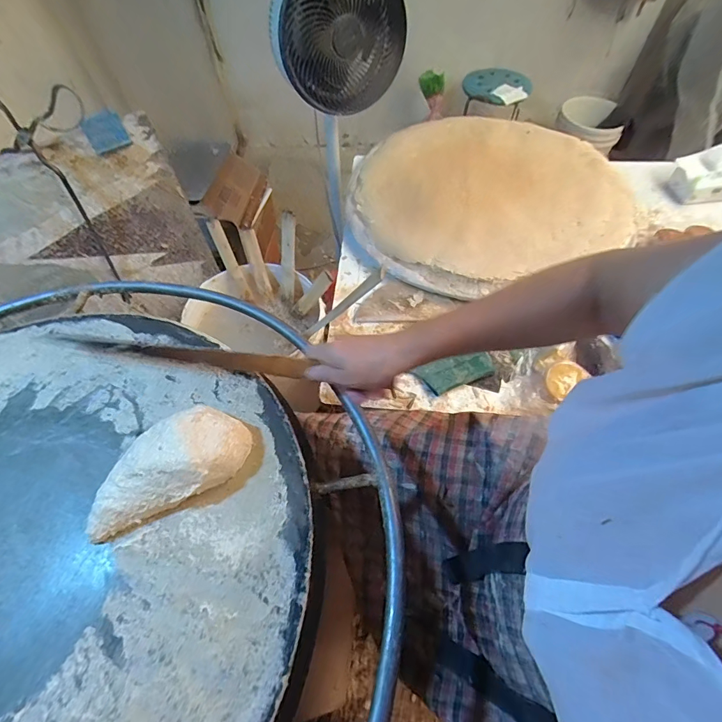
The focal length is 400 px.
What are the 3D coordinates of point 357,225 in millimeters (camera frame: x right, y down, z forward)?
(-7, -315, 915)

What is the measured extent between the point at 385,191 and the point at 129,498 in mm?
827

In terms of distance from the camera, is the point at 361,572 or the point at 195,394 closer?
the point at 195,394

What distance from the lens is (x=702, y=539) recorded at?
0.690 ft

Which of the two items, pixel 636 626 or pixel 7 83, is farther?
pixel 7 83

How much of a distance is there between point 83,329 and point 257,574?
0.423m

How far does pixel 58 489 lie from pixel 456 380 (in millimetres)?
589

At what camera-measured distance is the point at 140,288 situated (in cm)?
65.2

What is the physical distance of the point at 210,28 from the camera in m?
1.841

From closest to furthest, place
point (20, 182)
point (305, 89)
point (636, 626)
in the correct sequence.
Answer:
1. point (636, 626)
2. point (20, 182)
3. point (305, 89)

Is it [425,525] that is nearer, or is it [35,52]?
[425,525]

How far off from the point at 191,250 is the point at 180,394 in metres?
0.564

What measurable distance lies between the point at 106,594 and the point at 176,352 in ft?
0.842

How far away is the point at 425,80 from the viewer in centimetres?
186.8

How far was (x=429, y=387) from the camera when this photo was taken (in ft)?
2.367

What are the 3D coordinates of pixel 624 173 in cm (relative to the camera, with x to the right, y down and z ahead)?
(66.6, -47.4, 99.6)

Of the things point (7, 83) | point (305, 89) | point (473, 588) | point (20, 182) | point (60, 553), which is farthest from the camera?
point (7, 83)

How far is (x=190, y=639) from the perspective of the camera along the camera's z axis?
0.371m

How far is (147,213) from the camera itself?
2.774ft

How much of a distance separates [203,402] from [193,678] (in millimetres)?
274

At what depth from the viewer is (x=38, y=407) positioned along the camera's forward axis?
0.499 m

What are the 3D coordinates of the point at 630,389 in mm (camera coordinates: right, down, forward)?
(197, 21, 290)

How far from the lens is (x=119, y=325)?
22.42 inches
